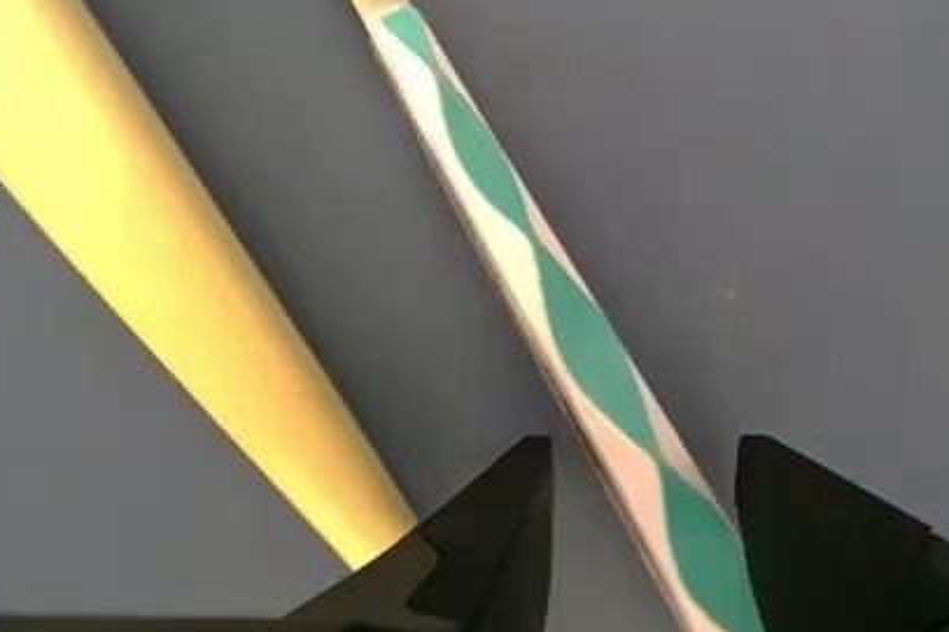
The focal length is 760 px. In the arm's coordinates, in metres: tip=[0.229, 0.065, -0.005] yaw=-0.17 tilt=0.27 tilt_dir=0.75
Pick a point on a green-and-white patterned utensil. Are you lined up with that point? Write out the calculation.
Green-and-white patterned utensil: at (556, 339)
Going straight down, the gripper lands at: (643, 466)
Offset right in the picture ≈ -0.013 m
Offset up in the picture ≈ 0.019 m
Picture right, in the arm's axes = (cos(yaw), sin(yaw)) = (cos(-0.17), sin(-0.17)) = (0.986, -0.169)
Picture up, in the arm's axes = (-sin(yaw), cos(yaw)) = (0.169, 0.986)
Move = offset right × picture right + offset up × picture up = -0.013 × (0.986, -0.169) + 0.019 × (0.169, 0.986) = (-0.010, 0.021) m
Goal = tip + move = (0.229, 0.065) + (-0.010, 0.021) = (0.219, 0.086) m
Length of the move = √((-0.010)² + 0.021²) = 0.023 m
Lined up (within 0.02 m)? 0.023 ≥ 0.02, so no
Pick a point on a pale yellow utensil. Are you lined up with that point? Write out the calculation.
Pale yellow utensil: at (148, 257)
Going straight down, the gripper lands at: (643, 466)
Offset right in the picture ≈ -0.063 m
Offset up in the picture ≈ 0.031 m
Picture right, in the arm's axes = (cos(yaw), sin(yaw)) = (cos(-0.17), sin(-0.17)) = (0.986, -0.169)
Picture up, in the arm's axes = (-sin(yaw), cos(yaw)) = (0.169, 0.986)
Move = offset right × picture right + offset up × picture up = -0.063 × (0.986, -0.169) + 0.031 × (0.169, 0.986) = (-0.057, 0.041) m
Goal = tip + move = (0.229, 0.065) + (-0.057, 0.041) = (0.172, 0.106) m
Length of the move = √((-0.057)² + 0.041²) = 0.070 m
Lined up (within 0.02 m)? 0.070 ≥ 0.02, so no
